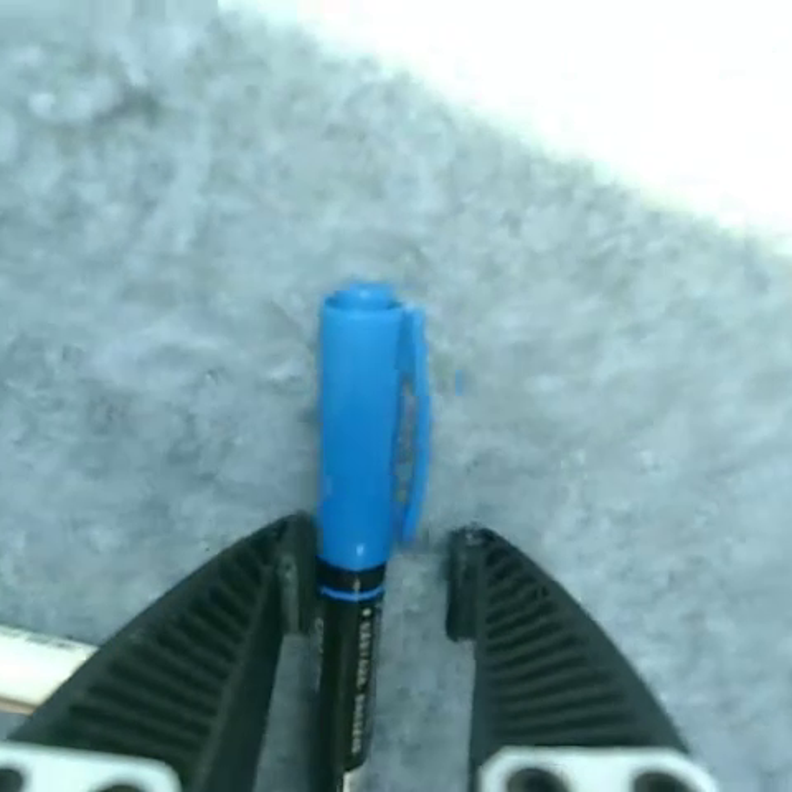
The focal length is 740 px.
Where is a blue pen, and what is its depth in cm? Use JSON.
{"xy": [373, 347], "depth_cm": 10.4}
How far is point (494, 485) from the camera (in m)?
0.116
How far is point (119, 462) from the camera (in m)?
0.116
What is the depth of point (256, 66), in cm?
9.7
